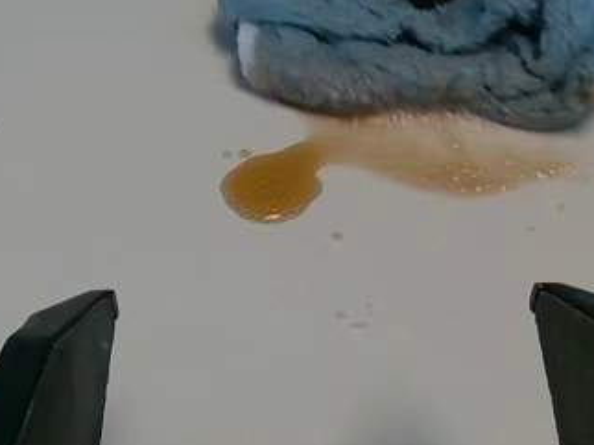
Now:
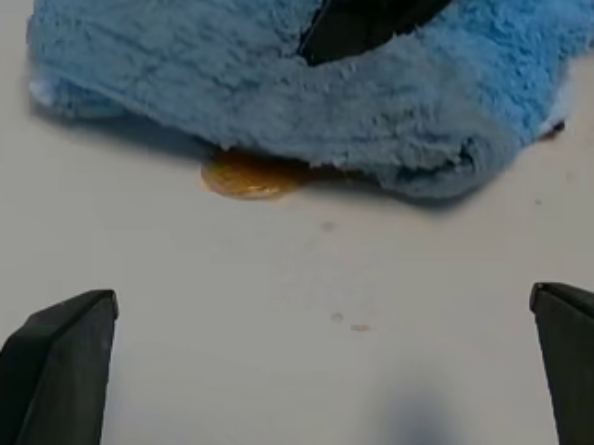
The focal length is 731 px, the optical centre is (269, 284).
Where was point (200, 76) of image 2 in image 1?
moved
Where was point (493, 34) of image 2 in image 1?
moved
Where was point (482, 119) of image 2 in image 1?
moved
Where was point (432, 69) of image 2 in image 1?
moved
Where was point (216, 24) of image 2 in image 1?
moved
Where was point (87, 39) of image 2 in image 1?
moved
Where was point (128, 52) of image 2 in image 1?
moved
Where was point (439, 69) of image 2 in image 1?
moved
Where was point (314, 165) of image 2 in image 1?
moved
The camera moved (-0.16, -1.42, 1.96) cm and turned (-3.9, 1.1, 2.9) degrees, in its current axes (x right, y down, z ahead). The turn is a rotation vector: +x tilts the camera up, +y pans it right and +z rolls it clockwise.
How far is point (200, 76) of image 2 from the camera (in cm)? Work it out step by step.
Same point in image 1: it moved, so can't triangulate
Estimated depth: about 21.2 cm
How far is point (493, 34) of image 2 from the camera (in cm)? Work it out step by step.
Same point in image 1: it moved, so can't triangulate
Estimated depth: about 20.9 cm
